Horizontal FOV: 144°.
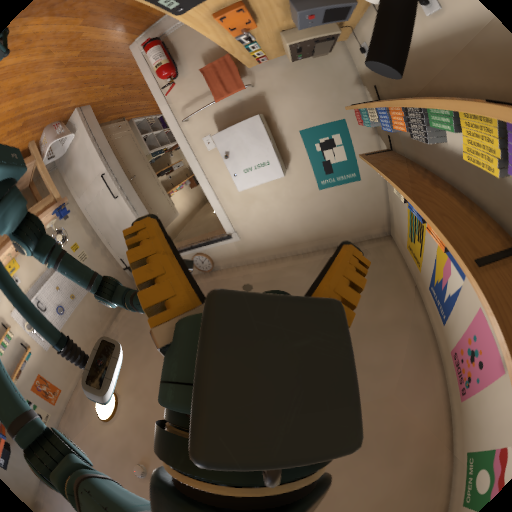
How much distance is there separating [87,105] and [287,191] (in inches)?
94.79

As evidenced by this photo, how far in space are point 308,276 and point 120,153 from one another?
2.941 metres

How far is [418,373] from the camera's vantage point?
2.213ft

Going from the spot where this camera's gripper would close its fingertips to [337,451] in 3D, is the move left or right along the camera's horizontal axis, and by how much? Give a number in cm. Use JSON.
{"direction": "right", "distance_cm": 1.7}

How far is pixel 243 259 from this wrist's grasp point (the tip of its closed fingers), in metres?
1.926

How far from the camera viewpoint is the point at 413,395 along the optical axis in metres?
0.607

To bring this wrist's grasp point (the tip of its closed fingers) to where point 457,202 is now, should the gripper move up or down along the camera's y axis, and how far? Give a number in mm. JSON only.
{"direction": "up", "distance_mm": 159}

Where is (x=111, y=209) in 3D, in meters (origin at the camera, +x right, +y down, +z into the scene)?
(-1.652, -0.532, 1.890)

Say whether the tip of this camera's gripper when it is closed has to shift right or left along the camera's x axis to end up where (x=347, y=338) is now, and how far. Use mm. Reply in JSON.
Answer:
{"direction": "right", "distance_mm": 22}

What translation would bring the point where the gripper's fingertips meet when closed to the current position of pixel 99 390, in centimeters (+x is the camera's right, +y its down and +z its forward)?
(-40.7, 36.1, 21.0)

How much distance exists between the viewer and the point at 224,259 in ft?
6.905

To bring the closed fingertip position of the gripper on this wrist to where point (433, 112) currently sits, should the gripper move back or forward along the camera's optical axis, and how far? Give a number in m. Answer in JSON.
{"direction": "forward", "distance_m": 0.121}

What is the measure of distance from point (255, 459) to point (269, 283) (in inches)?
67.52

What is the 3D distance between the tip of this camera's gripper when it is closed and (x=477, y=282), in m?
0.452

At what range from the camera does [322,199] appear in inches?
58.77

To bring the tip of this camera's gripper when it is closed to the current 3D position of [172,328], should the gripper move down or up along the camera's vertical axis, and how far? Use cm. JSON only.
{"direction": "down", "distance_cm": 3.5}

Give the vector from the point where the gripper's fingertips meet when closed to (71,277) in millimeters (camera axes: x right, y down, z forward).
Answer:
(-584, 77, 331)

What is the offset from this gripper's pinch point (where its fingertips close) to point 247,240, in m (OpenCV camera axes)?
(-0.075, -0.136, 1.762)

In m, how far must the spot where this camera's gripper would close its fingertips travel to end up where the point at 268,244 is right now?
1.749

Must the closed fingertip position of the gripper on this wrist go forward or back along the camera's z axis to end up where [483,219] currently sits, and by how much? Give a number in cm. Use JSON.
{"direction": "forward", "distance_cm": 17.3}
